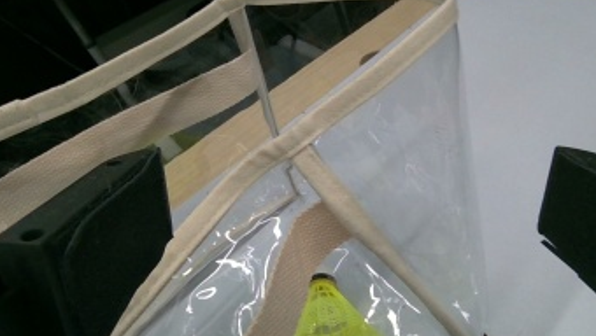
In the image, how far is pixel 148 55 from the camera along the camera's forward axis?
0.18 metres

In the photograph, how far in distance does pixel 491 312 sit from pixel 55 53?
65.45 inches

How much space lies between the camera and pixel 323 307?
0.871 feet

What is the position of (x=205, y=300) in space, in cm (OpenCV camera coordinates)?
(-7.3, 10.6, 31.3)

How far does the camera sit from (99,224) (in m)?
0.07

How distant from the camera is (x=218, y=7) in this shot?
0.20 metres

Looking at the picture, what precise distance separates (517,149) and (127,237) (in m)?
0.35

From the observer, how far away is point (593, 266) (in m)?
0.07

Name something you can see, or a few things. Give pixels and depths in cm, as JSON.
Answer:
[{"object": "yellow shuttlecock", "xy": [333, 331], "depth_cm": 26.0}, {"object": "cream strap", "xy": [114, 137], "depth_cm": 23.0}]

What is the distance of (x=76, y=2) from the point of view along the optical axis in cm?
129.3

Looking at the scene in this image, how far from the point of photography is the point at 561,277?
0.830ft

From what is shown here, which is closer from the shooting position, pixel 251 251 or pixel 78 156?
pixel 78 156

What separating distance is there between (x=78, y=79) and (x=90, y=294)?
0.14 m

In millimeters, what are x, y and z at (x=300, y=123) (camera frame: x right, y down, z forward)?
(1, -18, 150)

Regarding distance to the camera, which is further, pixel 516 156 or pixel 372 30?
pixel 372 30

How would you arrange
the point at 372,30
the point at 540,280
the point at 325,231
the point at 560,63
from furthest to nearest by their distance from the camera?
the point at 372,30, the point at 560,63, the point at 540,280, the point at 325,231

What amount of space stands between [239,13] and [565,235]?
185 mm

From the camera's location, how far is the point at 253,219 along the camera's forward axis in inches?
13.92
